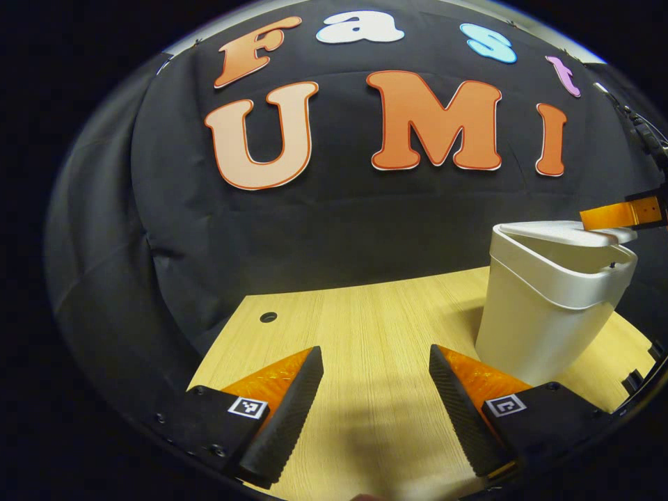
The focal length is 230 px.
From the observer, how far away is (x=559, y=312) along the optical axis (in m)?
0.13

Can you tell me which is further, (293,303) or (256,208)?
(293,303)

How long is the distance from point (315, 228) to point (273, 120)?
1.102 feet

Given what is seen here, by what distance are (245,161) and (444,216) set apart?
541mm

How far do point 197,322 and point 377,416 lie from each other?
1.896 feet

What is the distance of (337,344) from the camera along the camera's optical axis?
49.3 centimetres

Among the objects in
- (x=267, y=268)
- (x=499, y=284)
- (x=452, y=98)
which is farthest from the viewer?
(x=267, y=268)

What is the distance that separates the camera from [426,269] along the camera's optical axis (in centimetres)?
63.8

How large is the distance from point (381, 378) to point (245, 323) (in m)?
0.43

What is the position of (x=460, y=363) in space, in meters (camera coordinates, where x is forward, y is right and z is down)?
(0.099, 0.071, 0.076)

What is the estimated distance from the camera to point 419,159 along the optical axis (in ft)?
1.53

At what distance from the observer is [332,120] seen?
43.1cm

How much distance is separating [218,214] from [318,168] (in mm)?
305

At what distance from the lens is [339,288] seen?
0.73 m

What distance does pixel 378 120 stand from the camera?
1.398 feet

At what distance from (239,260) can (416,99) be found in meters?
0.68

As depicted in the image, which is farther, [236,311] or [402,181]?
[236,311]

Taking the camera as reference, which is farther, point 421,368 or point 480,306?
point 480,306

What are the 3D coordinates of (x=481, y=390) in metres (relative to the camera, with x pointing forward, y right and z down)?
(0.068, 0.066, 0.077)

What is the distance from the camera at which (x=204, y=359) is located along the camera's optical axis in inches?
17.86

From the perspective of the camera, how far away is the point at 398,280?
26.26 inches

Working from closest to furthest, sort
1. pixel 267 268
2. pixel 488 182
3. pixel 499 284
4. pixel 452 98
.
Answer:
pixel 499 284, pixel 452 98, pixel 488 182, pixel 267 268

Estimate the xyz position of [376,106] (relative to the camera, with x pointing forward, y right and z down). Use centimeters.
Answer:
(40.6, 7.9, -38.0)
